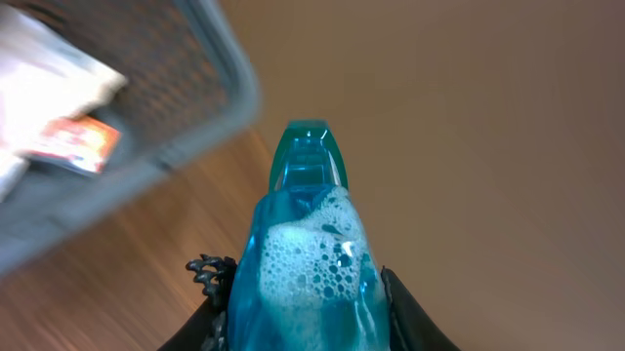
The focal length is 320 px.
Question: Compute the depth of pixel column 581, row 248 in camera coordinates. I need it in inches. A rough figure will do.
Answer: around 22 in

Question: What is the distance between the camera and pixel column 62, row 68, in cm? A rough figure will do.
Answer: around 40 cm

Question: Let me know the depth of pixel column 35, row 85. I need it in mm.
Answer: around 375 mm

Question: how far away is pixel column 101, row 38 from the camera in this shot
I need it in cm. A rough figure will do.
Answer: around 42 cm

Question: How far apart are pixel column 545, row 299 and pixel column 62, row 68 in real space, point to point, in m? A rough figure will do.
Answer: around 0.90 m

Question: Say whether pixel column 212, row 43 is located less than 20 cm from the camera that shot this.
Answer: no

